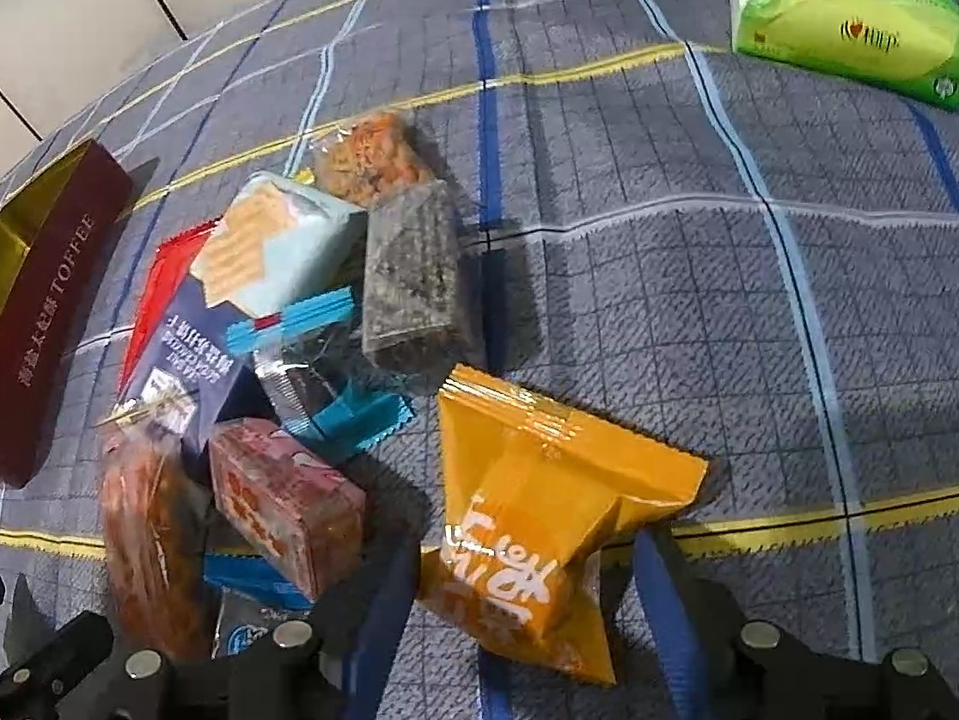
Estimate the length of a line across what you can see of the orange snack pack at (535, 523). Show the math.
Physical size ≈ 6.2 cm
Edge pixels: (486, 648), (580, 411)
Apparent size = sqrt((580 - 486)^2 + (648 - 411)^2) = 255 px
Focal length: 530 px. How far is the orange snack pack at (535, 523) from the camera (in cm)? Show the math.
Distance = focal length * physical size / apparent size = 530 * 6.2 / 255 = 12.9 cm
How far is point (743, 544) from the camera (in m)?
0.13
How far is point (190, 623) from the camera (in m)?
0.13
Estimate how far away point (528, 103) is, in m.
0.22
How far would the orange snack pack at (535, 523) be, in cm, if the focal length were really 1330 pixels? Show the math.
Distance = focal length * physical size / apparent size = 1330 * 6.2 / 255 = 32.3 cm
